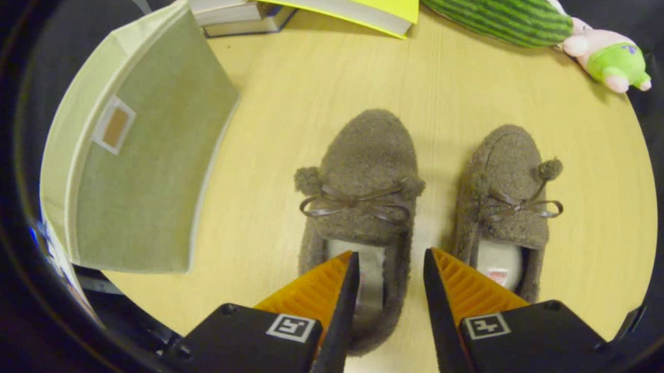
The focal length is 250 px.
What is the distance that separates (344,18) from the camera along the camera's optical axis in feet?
0.97

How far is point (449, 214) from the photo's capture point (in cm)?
22.5

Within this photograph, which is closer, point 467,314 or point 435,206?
point 467,314

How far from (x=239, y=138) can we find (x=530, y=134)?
14.17 inches

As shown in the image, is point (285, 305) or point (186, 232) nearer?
point (285, 305)

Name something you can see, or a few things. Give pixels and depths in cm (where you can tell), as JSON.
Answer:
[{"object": "storage box", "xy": [140, 141]}, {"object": "watermelon plush", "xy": [490, 1], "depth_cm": 21.4}, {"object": "small green toy", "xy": [610, 62]}, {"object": "table", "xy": [428, 87], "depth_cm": 27.7}]

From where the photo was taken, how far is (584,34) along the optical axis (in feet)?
0.64

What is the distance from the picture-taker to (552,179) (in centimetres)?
14.2

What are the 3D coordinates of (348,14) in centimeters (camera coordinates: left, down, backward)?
(-0.8, -28.0, -28.7)

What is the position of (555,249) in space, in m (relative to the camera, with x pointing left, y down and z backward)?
(-0.230, 0.090, -0.188)

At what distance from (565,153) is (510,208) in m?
0.20

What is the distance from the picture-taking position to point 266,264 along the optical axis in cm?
24.3

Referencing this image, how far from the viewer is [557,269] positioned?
18.0 cm

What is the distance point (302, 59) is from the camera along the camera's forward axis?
1.053 ft

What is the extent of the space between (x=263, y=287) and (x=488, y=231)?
0.21 meters

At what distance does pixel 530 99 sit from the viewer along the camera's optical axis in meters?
0.25

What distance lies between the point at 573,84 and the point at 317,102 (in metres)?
0.44

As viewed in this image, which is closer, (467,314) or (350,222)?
(467,314)
